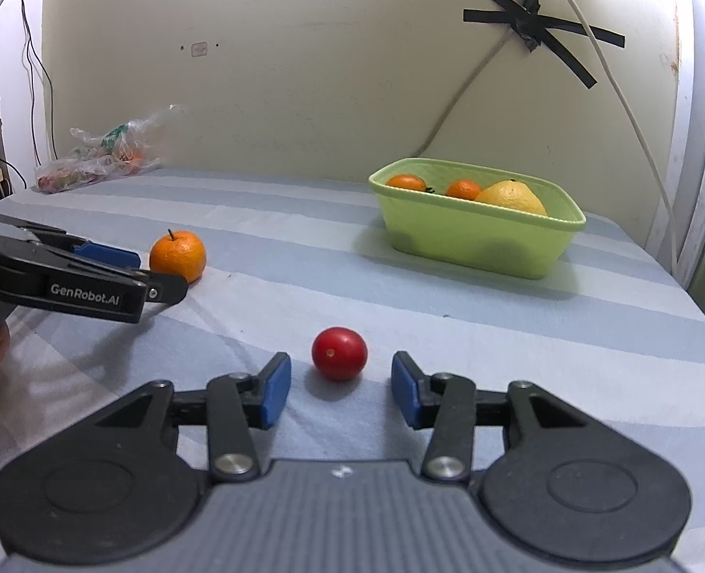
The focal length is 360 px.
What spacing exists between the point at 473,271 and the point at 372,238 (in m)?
0.094

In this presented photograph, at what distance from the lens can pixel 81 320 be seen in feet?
0.615

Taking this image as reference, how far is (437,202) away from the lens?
23.6 cm

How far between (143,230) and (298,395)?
0.886 feet

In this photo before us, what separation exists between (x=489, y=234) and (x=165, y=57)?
0.621 metres

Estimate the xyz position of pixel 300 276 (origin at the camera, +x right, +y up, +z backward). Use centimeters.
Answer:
(-3.6, 0.7, -24.6)

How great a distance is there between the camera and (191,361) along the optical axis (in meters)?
0.168

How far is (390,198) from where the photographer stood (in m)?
0.253

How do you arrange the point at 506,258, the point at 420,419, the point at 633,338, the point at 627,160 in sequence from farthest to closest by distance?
the point at 627,160, the point at 506,258, the point at 633,338, the point at 420,419

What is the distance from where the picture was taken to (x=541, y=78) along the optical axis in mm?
372

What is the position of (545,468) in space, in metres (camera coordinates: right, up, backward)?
(0.033, -0.031, -0.049)

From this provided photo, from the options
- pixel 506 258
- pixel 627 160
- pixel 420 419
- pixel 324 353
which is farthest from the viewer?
pixel 627 160

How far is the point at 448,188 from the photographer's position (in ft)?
1.272

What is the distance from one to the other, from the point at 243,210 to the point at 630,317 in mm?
378

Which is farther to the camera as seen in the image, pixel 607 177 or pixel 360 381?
pixel 607 177

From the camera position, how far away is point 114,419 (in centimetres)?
6.4

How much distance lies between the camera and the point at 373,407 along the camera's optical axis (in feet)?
0.491

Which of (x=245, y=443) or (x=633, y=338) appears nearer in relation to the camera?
(x=245, y=443)

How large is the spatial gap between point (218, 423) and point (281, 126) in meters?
0.526

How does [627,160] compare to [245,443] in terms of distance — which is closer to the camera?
[245,443]

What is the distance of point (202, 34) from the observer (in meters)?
0.448

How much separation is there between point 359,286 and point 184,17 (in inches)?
22.90

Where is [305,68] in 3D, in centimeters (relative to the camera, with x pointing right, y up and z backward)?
(-6.8, 31.9, -45.1)
